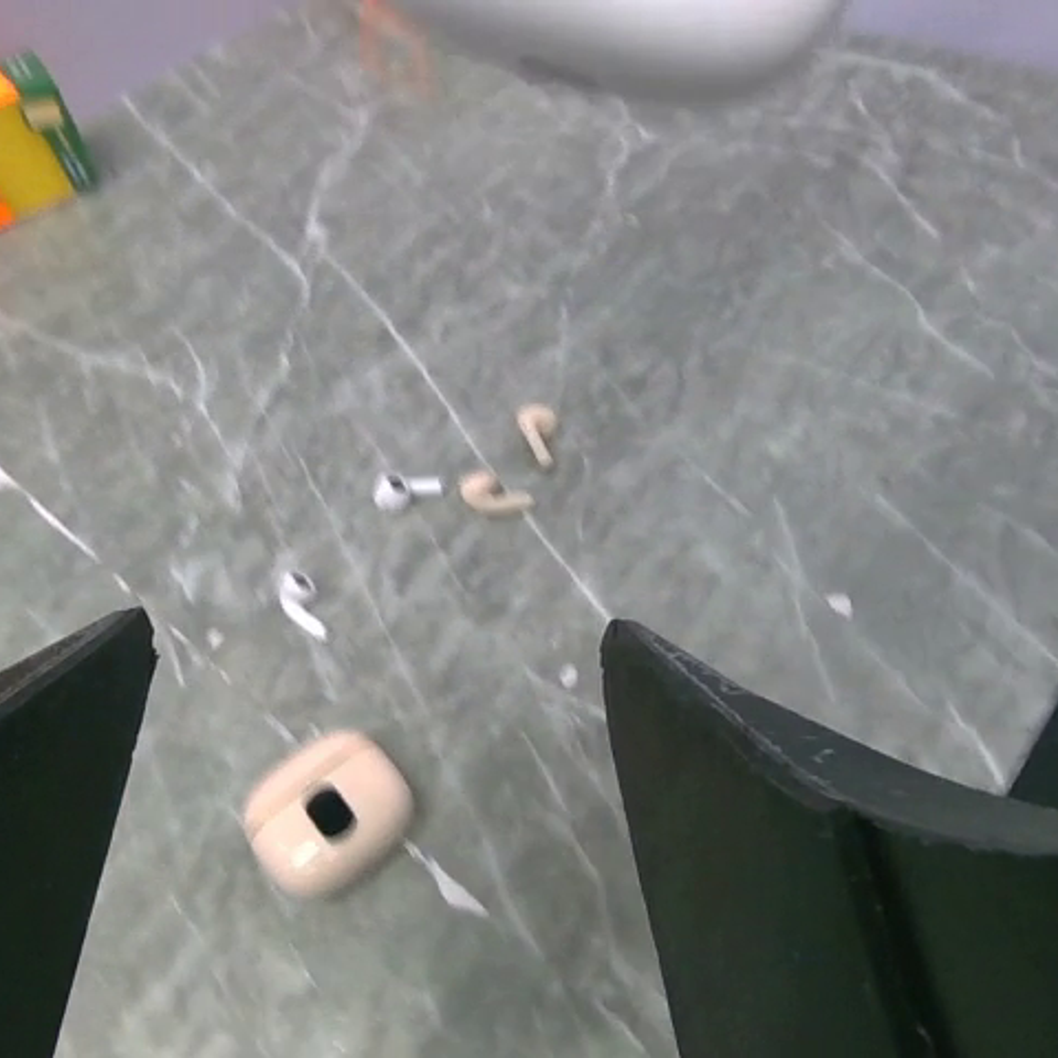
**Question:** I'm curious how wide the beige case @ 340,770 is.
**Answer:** Maybe 5.3 cm.

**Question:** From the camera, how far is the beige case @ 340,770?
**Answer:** Close to 28.6 cm.

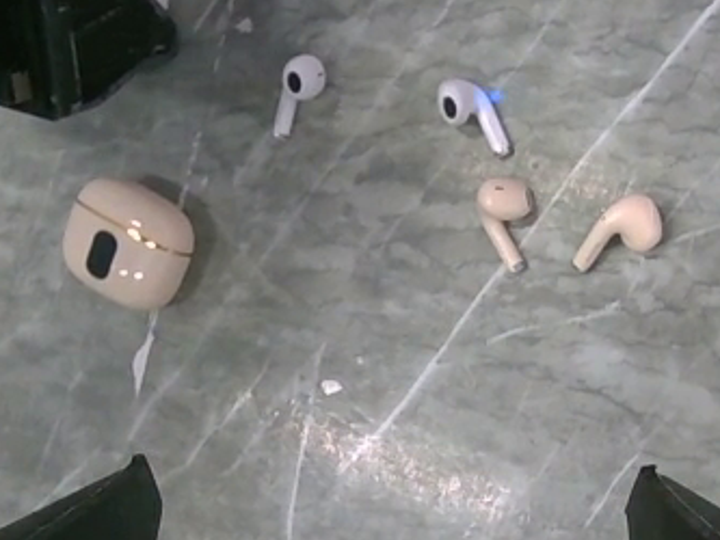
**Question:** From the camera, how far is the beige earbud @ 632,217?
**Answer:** Close to 26.7 cm.

